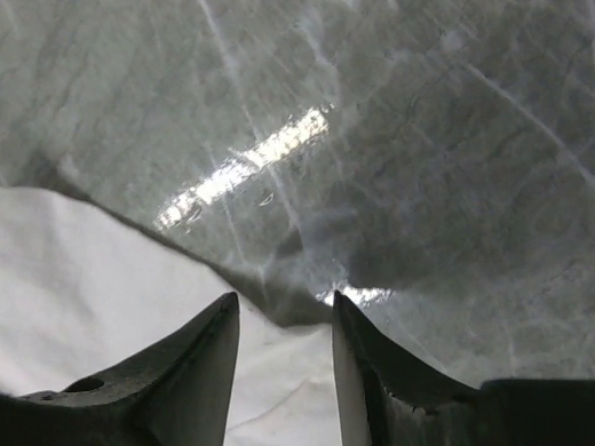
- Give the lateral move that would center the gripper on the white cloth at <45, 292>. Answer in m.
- left: 0.110 metres
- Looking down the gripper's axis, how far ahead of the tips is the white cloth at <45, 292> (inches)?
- 1.3 inches
